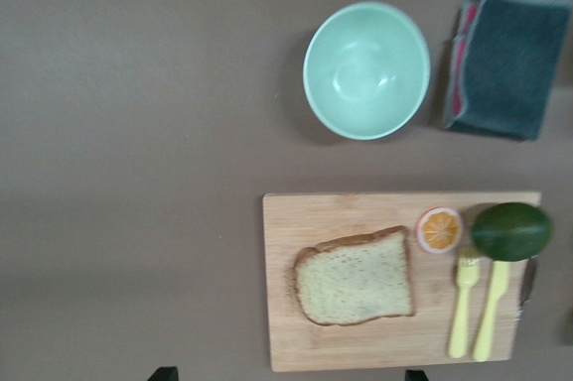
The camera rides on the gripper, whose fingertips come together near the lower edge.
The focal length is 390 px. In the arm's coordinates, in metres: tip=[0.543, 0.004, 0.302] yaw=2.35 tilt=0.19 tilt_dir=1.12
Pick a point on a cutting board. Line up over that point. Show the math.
Cutting board: at (299, 220)
Going straight down, the gripper lands at: (291, 217)
Error right in the image ≈ 0.009 m
Error up in the image ≈ -0.004 m
Image right, in the arm's axes = (cos(yaw), sin(yaw)) = (cos(2.35), sin(2.35)) = (-0.703, 0.711)
Image up, in the arm's axes = (-sin(yaw), cos(yaw)) = (-0.711, -0.703)
Move = error right * image right + error up * image up = 0.009 * (-0.703, 0.711) + (-0.004) * (-0.711, -0.703) = (-0.003, 0.009) m
Target = tip + move = (0.543, 0.004) + (-0.003, 0.009) = (0.540, 0.013) m
Length of the move = sqrt((-0.003)^2 + 0.009^2) = 0.009 m
Already lined up (within 0.02 m)? 0.009 < 0.02, so yes
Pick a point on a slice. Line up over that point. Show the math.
Slice: at (352, 280)
Going straight down, the gripper lands at: (291, 217)
Error right in the image ≈ 0.071 m
Error up in the image ≈ -0.080 m
Image right, in the arm's axes = (cos(yaw), sin(yaw)) = (cos(2.35), sin(2.35)) = (-0.703, 0.711)
Image up, in the arm's axes = (-sin(yaw), cos(yaw)) = (-0.711, -0.703)
Move = error right * image right + error up * image up = 0.071 * (-0.703, 0.711) + (-0.080) * (-0.711, -0.703) = (0.007, 0.107) m
Target = tip + move = (0.543, 0.004) + (0.007, 0.107) = (0.550, 0.111) m
Length of the move = sqrt(0.007^2 + 0.107^2) = 0.107 m
Already lined up (within 0.02 m)? 0.107 >= 0.02, so no
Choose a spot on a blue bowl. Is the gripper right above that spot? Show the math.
Blue bowl: at (367, 60)
Going straight down, the gripper lands at: (291, 217)
Error right in the image ≈ 0.082 m
Error up in the image ≈ 0.167 m
Image right, in the arm's axes = (cos(yaw), sin(yaw)) = (cos(2.35), sin(2.35)) = (-0.703, 0.711)
Image up, in the arm's axes = (-sin(yaw), cos(yaw)) = (-0.711, -0.703)
Move = error right * image right + error up * image up = 0.082 * (-0.703, 0.711) + 0.167 * (-0.711, -0.703) = (-0.176, -0.059) m
Target = tip + move = (0.543, 0.004) + (-0.176, -0.059) = (0.367, -0.055) m
Length of the move = sqrt((-0.176)^2 + (-0.059)^2) = 0.186 m
Lined up (within 0.02 m)? 0.186 >= 0.02, so no
